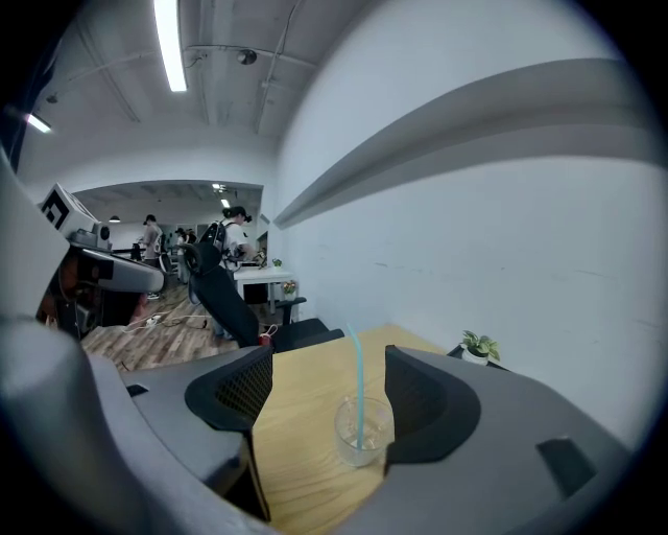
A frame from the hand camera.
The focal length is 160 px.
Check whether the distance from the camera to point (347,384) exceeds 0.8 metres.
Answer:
No
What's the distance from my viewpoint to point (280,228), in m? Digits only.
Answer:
2.473
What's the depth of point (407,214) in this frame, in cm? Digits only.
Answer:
56.8
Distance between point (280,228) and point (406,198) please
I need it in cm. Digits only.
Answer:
226.1
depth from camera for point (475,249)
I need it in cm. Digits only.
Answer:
36.5
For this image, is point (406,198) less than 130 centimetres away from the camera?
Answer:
Yes
